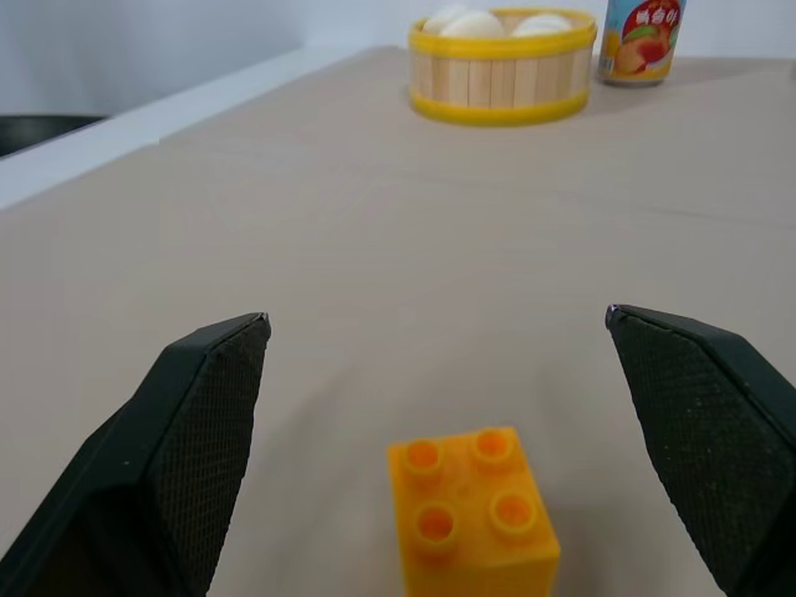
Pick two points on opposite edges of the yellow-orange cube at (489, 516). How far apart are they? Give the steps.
Actual span ≈ 3.3 cm
Endpoints: (396, 528), (545, 509)
Span in the image = √((545 − 396)² + (528 − 509)²) = 150 px
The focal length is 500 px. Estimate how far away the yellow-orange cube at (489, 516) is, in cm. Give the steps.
Distance from the camera = focal length × actual span ÷ span in the image = 500 × 3.3 ÷ 150 = 11.0 cm
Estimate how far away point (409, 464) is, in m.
0.12
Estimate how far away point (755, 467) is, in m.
0.06
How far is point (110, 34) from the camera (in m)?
0.82
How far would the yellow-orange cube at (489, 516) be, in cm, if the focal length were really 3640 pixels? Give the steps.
Distance from the camera = focal length × actual span ÷ span in the image = 3640 × 3.3 ÷ 150 = 80.1 cm
